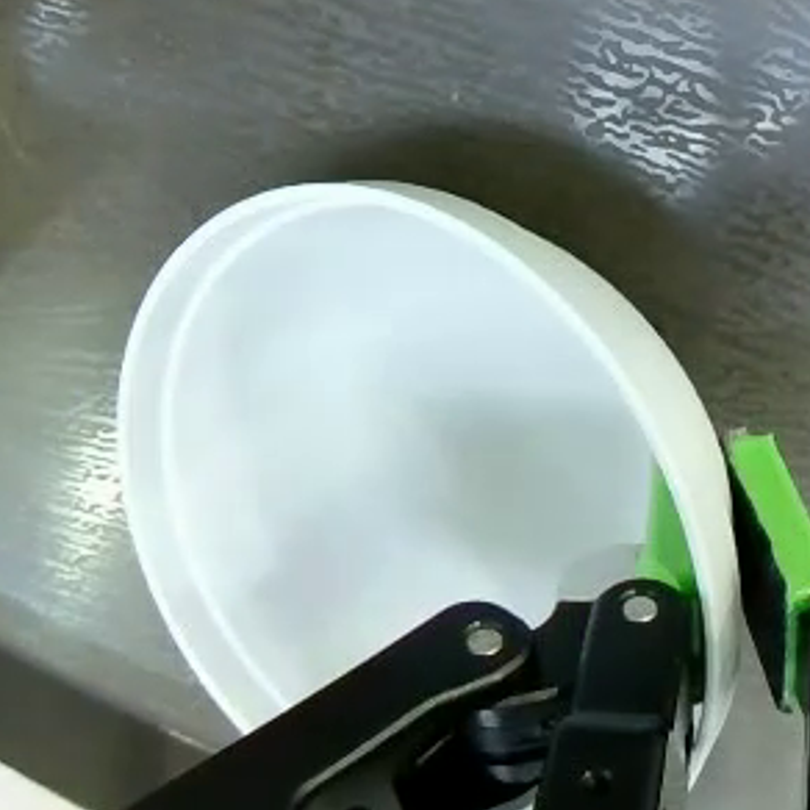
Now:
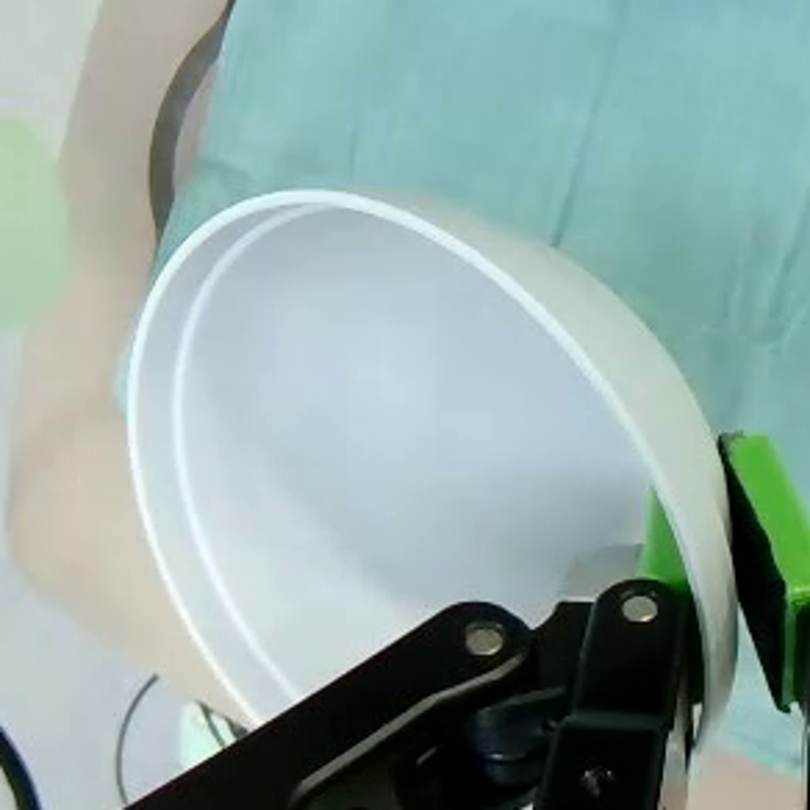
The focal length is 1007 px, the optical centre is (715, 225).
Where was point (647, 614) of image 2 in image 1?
on the gripper
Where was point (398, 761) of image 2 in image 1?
on the gripper
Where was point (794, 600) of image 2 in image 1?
on the gripper
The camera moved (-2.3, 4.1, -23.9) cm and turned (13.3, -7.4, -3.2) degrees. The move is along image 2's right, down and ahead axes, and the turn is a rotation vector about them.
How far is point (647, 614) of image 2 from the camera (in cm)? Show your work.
In image 1: it moves with the camera, so can't triangulate
Depth ~ 10.6 cm
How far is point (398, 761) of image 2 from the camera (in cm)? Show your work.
In image 1: it moves with the camera, so can't triangulate
Depth ~ 8.9 cm
